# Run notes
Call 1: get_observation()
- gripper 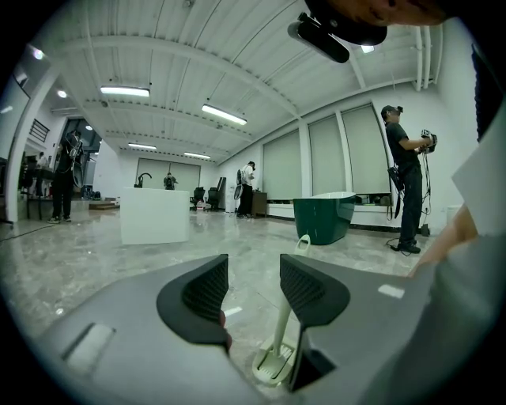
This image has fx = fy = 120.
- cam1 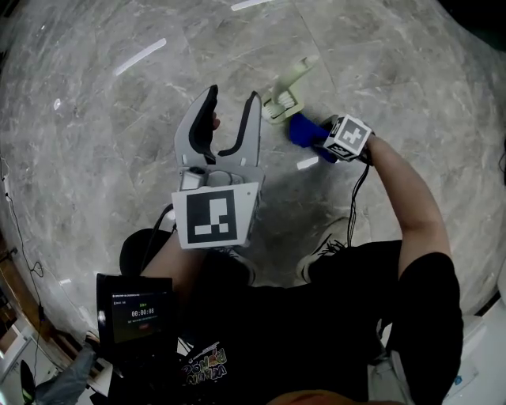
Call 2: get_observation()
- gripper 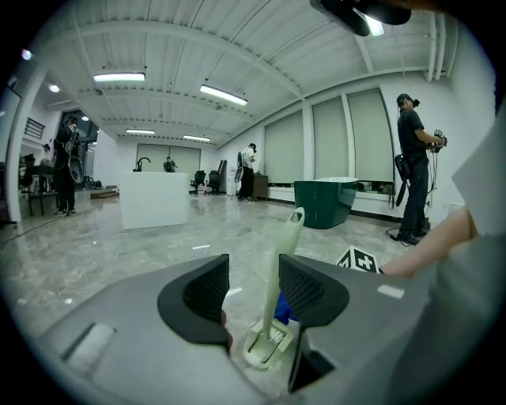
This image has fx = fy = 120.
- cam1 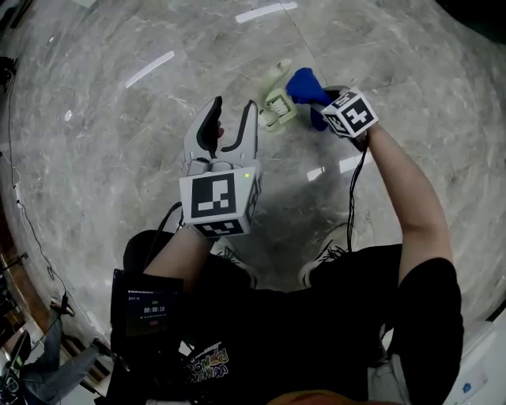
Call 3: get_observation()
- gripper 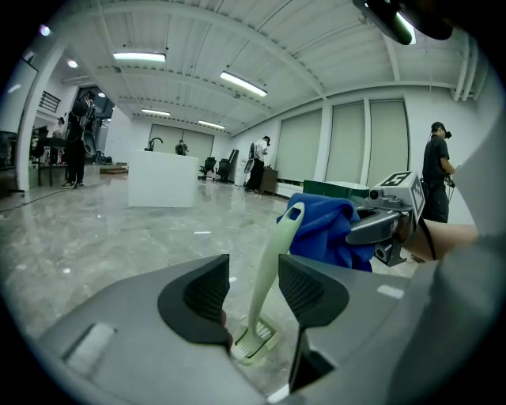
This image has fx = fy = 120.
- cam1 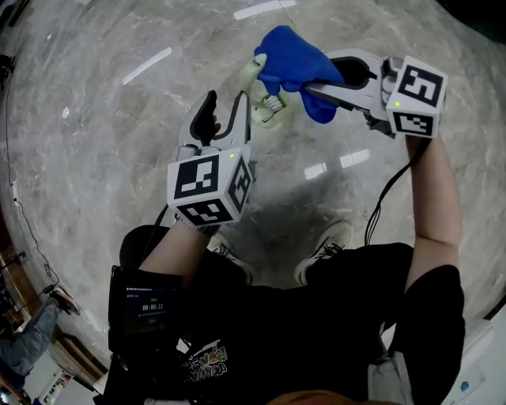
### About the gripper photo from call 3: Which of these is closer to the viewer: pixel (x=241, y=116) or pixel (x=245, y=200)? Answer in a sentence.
For pixel (x=241, y=116) versus pixel (x=245, y=200), closer to the camera is pixel (x=245, y=200).

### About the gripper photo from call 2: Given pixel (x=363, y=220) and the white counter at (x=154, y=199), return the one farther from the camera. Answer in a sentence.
Of pixel (x=363, y=220) and the white counter at (x=154, y=199), the more remote from the camera is pixel (x=363, y=220).

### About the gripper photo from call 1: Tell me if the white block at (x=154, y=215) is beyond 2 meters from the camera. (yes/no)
no

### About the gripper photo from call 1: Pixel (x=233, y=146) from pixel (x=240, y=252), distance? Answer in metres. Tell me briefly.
Pixel (x=233, y=146) and pixel (x=240, y=252) sit about 4.77 meters from each other.

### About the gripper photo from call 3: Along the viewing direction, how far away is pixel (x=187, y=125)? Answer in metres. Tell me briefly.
In camera coordinates, pixel (x=187, y=125) has a depth of 4.74 meters.

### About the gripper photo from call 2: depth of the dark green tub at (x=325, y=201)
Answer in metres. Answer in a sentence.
Seen from the camera, the dark green tub at (x=325, y=201) lies at a depth of 1.08 meters.

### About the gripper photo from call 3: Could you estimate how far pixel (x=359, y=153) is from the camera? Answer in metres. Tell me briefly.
Measured from the camera, pixel (x=359, y=153) is 1.83 meters away.

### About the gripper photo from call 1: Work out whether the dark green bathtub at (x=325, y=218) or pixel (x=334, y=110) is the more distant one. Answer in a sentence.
Of the dark green bathtub at (x=325, y=218) and pixel (x=334, y=110), the more distant from the viewpoint is pixel (x=334, y=110).

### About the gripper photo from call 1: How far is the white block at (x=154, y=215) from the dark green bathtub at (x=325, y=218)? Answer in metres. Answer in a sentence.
A string stretched from the white block at (x=154, y=215) to the dark green bathtub at (x=325, y=218) would measure 1.72 meters.

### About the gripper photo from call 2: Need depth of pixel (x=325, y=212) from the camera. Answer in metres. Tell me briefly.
In camera coordinates, pixel (x=325, y=212) has a depth of 1.12 meters.

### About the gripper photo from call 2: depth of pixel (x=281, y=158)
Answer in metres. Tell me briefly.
Pixel (x=281, y=158) is at a depth of 3.28 meters.

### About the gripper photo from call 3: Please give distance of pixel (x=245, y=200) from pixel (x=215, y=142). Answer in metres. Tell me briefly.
As the crow flies, pixel (x=245, y=200) to pixel (x=215, y=142) is 4.80 meters.

